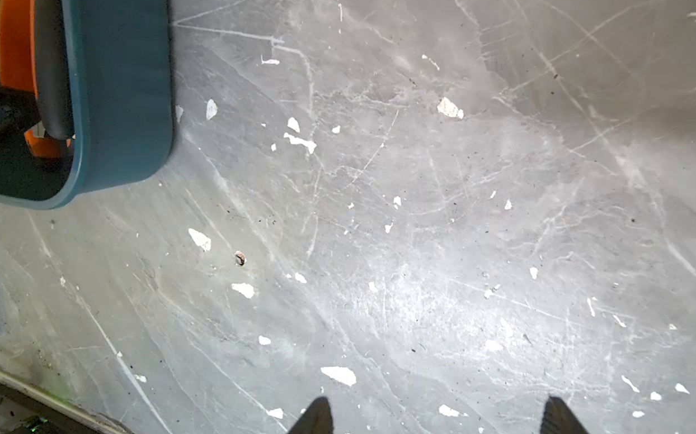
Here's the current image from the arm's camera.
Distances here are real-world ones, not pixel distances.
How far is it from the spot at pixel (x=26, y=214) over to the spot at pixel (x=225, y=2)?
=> Approx. 28.0 cm
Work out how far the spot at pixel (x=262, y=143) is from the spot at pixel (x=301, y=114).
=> Approx. 3.6 cm
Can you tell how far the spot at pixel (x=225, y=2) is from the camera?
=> Approx. 25.8 cm
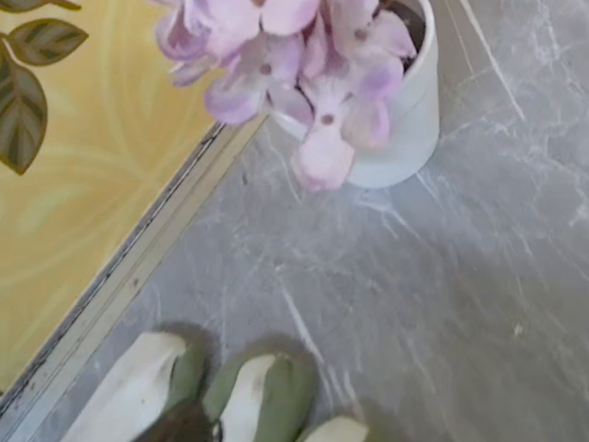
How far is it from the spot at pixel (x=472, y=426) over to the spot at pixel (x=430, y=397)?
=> Approx. 1.6 cm
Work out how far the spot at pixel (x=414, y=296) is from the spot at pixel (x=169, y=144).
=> Approx. 17.5 cm
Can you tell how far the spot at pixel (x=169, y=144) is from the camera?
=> Approx. 33.9 cm
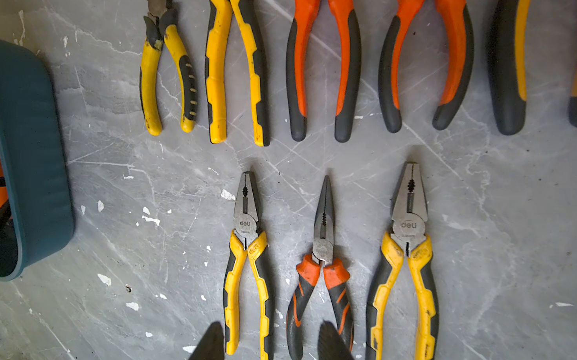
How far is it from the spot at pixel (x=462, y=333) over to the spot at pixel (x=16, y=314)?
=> Approx. 58.1 cm
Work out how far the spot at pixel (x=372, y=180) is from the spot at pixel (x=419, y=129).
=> Approx. 4.7 cm
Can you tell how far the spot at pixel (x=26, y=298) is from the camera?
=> Approx. 35.7 cm
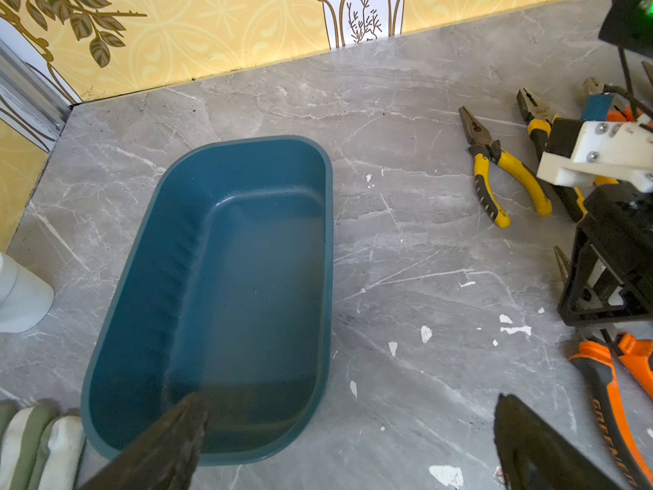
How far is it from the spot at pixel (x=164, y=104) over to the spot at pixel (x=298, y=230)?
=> Approx. 32.2 cm
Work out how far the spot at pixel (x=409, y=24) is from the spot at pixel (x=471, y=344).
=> Approx. 47.8 cm
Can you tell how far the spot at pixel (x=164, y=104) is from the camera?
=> Approx. 46.2 cm
